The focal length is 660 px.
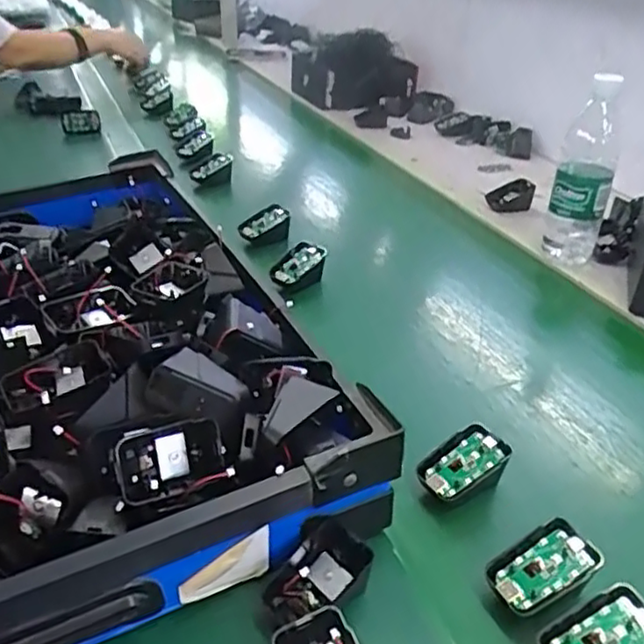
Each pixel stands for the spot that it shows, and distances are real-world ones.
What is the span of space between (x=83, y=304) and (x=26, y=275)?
0.10 metres

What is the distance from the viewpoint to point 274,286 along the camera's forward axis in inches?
30.94

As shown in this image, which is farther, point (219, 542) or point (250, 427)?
point (250, 427)

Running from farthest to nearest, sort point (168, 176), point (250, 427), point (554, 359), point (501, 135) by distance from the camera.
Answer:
point (501, 135), point (554, 359), point (168, 176), point (250, 427)

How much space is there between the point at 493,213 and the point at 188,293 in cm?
62.1

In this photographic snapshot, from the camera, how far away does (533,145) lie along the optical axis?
4.163 ft

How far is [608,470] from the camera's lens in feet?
1.80

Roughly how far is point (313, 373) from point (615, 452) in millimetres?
280

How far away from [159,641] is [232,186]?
0.83m

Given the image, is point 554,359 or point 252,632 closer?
point 252,632

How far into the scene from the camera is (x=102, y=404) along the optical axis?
44.8cm

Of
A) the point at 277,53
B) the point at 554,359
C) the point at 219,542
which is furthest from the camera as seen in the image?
the point at 277,53

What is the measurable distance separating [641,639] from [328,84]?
1.33 metres

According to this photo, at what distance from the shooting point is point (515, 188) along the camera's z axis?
1007 millimetres

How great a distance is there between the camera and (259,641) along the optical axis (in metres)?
0.41

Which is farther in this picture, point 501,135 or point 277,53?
point 277,53

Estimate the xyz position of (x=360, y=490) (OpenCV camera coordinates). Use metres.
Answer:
(0.025, 0.112, 0.439)

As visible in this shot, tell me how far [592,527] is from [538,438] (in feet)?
0.32

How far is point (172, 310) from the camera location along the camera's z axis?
1.785ft

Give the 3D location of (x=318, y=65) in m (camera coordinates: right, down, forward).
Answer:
(-0.007, -0.588, 1.520)

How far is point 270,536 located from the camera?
427mm

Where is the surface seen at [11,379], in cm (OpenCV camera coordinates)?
(-21.0, 3.9, 44.9)

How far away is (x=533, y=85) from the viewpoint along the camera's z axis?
3.995 ft
